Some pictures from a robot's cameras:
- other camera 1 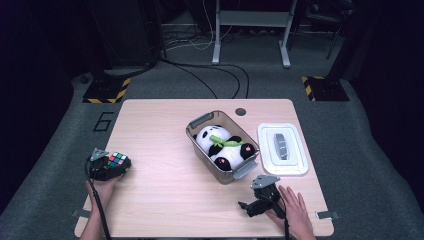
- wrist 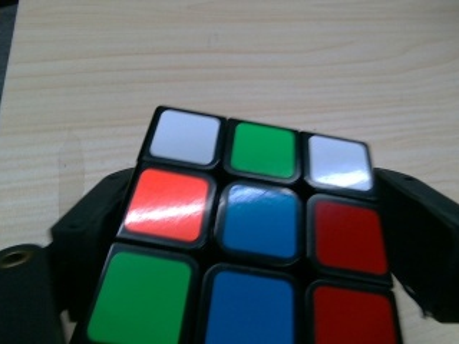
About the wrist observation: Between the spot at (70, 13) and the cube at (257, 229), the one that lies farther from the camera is the spot at (70, 13).
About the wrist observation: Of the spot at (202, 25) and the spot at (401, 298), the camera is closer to the spot at (401, 298).
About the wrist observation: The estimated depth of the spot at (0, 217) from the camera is 11.4 centimetres.
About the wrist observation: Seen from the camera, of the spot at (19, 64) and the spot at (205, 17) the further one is the spot at (205, 17).
